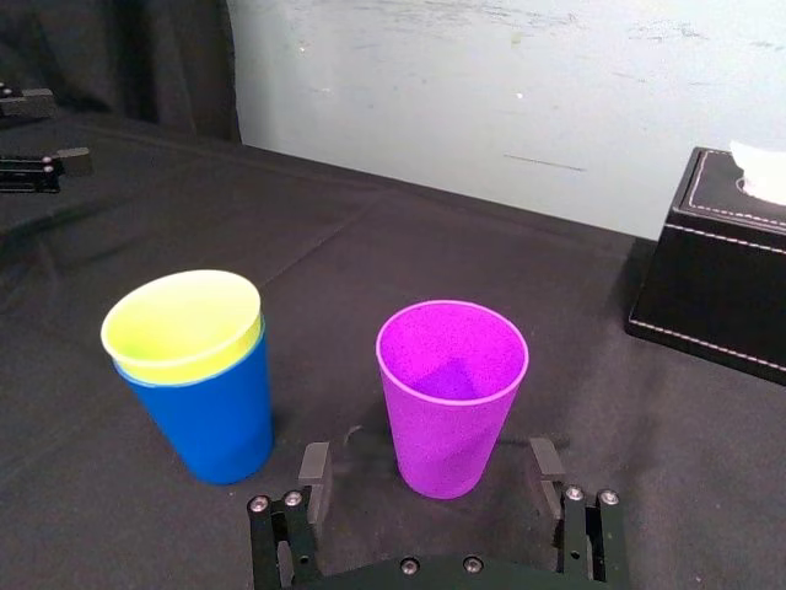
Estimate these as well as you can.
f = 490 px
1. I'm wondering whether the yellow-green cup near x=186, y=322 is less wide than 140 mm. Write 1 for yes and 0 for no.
1
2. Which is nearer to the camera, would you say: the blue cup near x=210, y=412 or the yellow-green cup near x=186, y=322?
the blue cup
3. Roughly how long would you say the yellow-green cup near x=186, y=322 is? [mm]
99 mm
